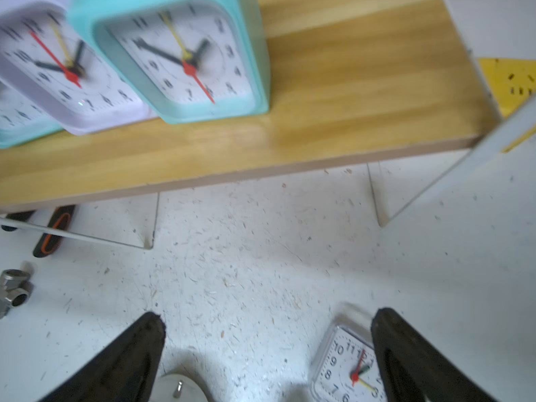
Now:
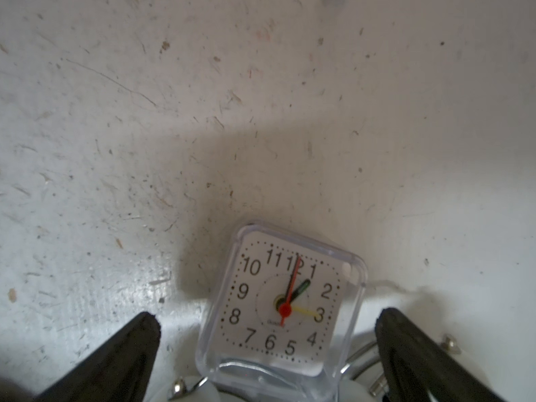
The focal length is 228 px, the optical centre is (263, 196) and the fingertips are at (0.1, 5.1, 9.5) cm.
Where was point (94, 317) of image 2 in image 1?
[252, 359]
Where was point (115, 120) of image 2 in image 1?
[284, 264]
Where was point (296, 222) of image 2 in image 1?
[363, 328]
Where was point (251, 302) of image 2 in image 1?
[337, 369]
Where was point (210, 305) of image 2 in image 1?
[311, 372]
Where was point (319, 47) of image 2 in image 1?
[377, 247]
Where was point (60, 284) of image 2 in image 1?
[242, 334]
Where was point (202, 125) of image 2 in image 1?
[319, 273]
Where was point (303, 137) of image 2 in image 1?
[369, 287]
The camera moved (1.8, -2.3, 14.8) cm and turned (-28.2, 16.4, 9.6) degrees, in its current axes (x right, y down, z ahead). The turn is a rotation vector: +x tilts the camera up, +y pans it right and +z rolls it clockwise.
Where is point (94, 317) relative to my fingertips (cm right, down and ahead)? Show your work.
Same point in image 1: (252, 359)
Lens distortion: small
With the camera's turn undone = (252, 359) rotated by (28.2, -16.4, -9.6) degrees = (207, 233)
Shift in x = 207 - 94 = 113 px
Pixels from centre = 207 - 263 = -56 px
Depth = (focal length * move right - pixels from centre * move ahead) / shift = (228 * 1.8 - (-56) * 14.8) / 113 = (410.4 - (-828.8)) / 113 = 1239.2 / 113 = 11.0 cm
Right of the camera ≈ -8.2 cm
Down from the camera ≈ 5.5 cm
Offset = (right, down, depth) - fingertips = (-8.2, 5.5, 11.0) - (0.1, 5.1, 9.5) = (-8.3, 0.4, 1.5) cm
Between the fingers? no
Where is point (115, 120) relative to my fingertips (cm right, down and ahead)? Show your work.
Same point in image 1: (284, 264)
Lens distortion: small
With the camera's turn undone = (284, 264) rotated by (28.2, -16.4, -9.6) degrees = (219, 150)
Shift in x = 219 - 115 = 104 px
Pixels from centre = 219 - 263 = -44 px
Depth = (focal length * move right - pixels from centre * move ahead) / shift = (228 * 1.8 - (-44) * 14.8) / 104 = (410.4 - (-651.2)) / 104 = 1061.6 / 104 = 10.2 cm
Right of the camera ≈ -6.7 cm
Down from the camera ≈ -3.2 cm
Offset = (right, down, depth) - fingertips = (-6.7, -3.2, 10.2) - (0.1, 5.1, 9.5) = (-6.8, -8.3, 0.7) cm
Between the fingers? no
